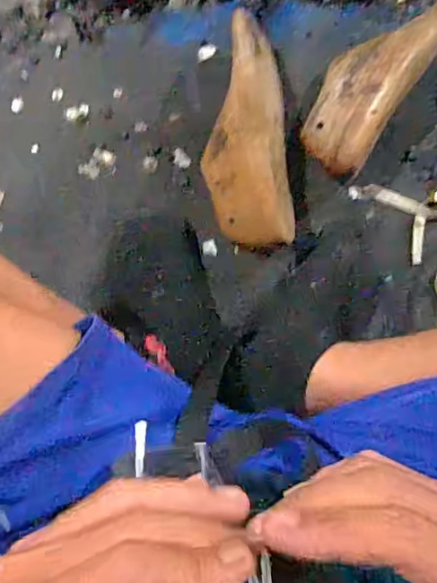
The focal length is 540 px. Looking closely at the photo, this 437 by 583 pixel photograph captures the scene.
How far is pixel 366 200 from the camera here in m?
0.586

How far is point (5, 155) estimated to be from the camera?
56.2 cm

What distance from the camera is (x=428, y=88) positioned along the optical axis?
559 mm

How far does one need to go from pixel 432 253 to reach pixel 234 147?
0.243m

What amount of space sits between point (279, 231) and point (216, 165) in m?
0.094

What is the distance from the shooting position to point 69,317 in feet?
1.401

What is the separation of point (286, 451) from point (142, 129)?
35.4cm

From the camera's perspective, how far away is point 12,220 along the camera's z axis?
0.574 meters

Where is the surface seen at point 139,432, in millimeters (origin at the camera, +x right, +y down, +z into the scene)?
(-46, 79, 322)

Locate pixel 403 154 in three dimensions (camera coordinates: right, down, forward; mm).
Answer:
(197, -149, 578)

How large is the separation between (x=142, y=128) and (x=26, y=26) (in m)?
0.170

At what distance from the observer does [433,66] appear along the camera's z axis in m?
0.555

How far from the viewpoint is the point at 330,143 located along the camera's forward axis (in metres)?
0.551

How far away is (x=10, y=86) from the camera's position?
1.811 ft

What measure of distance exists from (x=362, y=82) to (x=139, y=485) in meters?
0.444

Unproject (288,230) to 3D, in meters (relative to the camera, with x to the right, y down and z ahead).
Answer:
(0.072, -0.066, 0.563)

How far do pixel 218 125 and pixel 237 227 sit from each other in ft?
0.352

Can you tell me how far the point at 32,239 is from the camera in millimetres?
579
